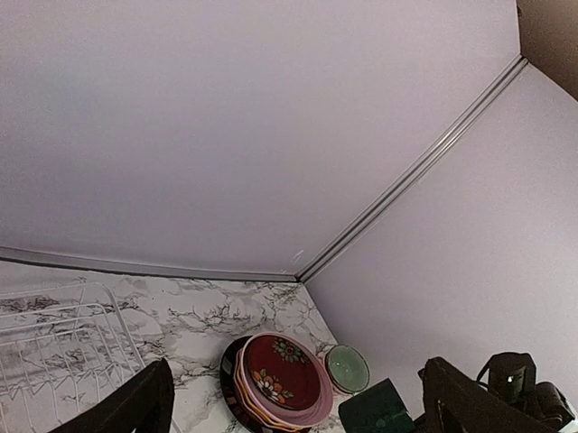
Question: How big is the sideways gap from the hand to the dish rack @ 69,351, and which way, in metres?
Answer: left by 0.317 m

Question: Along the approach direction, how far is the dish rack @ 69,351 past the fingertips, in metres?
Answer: ~0.154 m

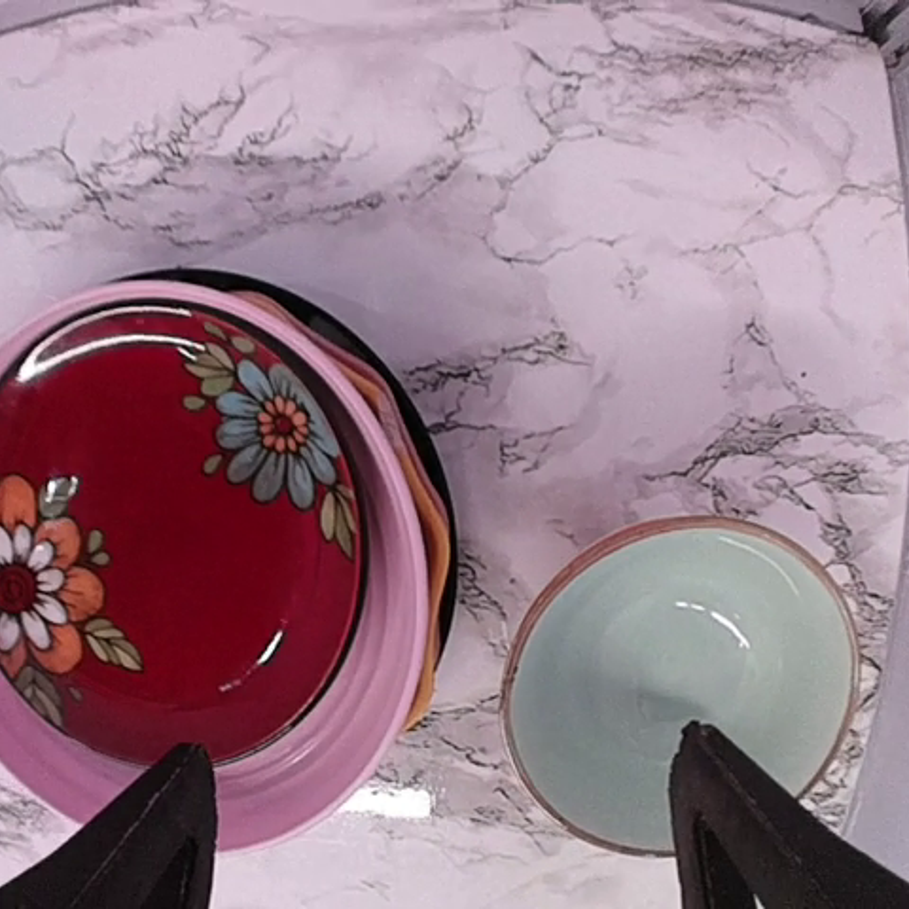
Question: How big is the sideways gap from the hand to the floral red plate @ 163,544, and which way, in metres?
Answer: left by 0.092 m

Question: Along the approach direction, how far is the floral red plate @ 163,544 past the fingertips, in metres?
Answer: ~0.109 m

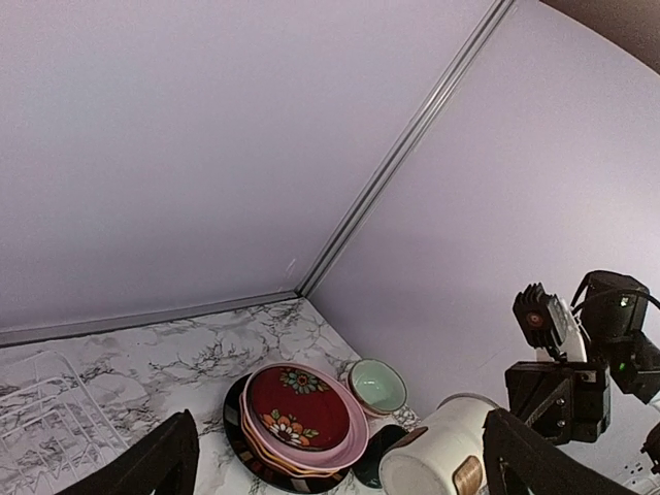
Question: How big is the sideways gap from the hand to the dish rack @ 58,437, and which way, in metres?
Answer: left by 0.327 m

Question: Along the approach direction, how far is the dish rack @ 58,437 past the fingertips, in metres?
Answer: ~0.102 m

